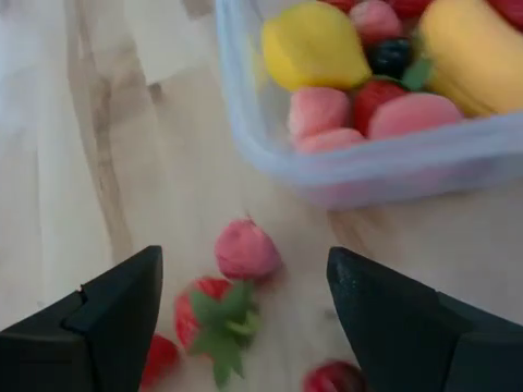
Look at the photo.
<question>To grab the strawberry near <213, 320>, do I steer left or right?</question>
<answer>left</answer>
<question>distance from camera to the strawberry near <213, 320>?</question>
<answer>5.3 inches</answer>
<question>Relative to the claw's center line in the wrist camera, how far up or down is the strawberry near <213, 320>?</question>
<answer>1.4 inches down</answer>
